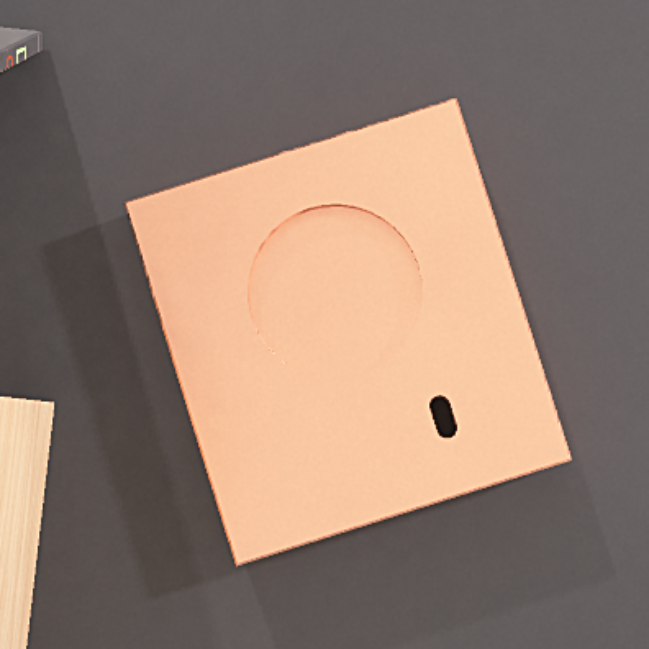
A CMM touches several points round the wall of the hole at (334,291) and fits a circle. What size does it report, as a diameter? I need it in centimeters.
approx. 4 centimetres
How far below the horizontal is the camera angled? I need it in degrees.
approx. 84 degrees
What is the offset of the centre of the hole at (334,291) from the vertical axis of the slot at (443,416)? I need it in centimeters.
approx. 3 centimetres
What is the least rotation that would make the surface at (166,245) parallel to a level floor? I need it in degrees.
approx. 0 degrees
